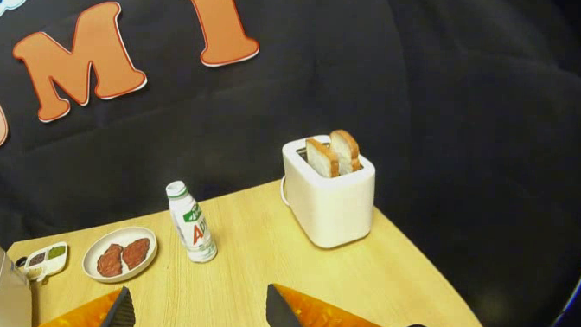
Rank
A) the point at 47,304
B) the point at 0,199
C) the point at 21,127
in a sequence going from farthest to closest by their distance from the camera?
the point at 0,199 > the point at 21,127 > the point at 47,304

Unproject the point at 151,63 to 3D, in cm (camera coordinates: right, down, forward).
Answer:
(-34.5, -30.8, 62.1)

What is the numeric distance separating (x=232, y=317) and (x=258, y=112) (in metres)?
0.593

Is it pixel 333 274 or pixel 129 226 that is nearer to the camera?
pixel 333 274

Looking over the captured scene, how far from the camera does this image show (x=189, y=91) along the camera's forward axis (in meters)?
0.685

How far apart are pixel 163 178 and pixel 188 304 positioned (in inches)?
18.99

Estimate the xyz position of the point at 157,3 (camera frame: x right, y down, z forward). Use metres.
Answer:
(-0.303, -0.493, 0.557)

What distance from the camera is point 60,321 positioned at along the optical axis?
0.071 m

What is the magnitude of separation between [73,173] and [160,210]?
0.321 m

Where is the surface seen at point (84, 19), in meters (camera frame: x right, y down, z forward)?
(-0.507, -0.466, 0.497)

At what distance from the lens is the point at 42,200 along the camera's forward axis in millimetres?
657

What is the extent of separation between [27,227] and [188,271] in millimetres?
816

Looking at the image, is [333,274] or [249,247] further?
[249,247]

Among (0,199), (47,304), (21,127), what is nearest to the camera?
(47,304)

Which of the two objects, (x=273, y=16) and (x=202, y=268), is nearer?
(x=202, y=268)

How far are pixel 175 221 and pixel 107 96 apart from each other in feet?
1.518

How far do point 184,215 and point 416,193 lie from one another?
30.23 inches

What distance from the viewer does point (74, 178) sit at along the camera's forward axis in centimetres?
66.9

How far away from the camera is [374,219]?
0.544 metres

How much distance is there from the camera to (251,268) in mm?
479

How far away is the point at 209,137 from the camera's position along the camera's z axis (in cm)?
75.6

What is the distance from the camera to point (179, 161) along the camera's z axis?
756 millimetres

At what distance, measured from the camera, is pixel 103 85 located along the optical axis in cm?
59.5
